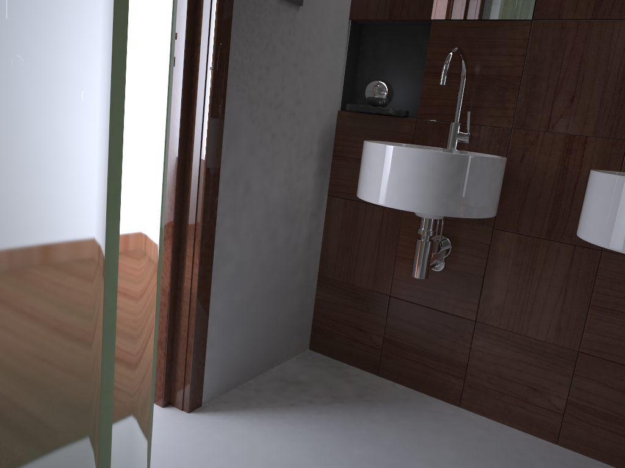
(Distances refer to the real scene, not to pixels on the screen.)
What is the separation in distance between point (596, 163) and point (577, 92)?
0.70 feet

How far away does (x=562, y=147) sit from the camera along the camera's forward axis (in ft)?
5.24

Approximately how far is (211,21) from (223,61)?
10cm

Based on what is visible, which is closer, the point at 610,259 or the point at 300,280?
the point at 610,259

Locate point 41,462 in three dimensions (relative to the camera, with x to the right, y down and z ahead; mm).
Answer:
(-181, 153, 361)

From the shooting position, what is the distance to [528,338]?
171 centimetres

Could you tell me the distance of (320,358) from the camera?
2124 mm

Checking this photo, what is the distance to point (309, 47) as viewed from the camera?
5.81 ft

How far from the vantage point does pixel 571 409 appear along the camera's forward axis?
5.47 feet

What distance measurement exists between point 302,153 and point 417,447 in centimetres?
101

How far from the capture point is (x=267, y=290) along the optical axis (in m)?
1.86

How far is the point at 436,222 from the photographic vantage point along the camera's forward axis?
1.68 meters

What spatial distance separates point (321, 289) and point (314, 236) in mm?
227

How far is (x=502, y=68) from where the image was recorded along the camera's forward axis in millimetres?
1664

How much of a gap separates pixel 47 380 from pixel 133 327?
7 cm

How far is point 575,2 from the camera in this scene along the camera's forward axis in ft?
5.04

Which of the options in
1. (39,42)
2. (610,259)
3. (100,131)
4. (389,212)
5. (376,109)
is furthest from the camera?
(389,212)

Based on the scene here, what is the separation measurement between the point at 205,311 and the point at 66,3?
4.47 feet

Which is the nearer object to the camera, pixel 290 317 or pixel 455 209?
pixel 455 209

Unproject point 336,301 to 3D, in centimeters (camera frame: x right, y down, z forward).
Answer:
(9, 26, 209)

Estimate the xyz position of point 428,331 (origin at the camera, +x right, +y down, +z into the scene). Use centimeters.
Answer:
(41, 34, 190)

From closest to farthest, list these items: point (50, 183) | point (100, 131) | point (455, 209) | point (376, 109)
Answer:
point (50, 183) < point (100, 131) < point (455, 209) < point (376, 109)

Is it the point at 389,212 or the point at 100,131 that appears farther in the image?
the point at 389,212
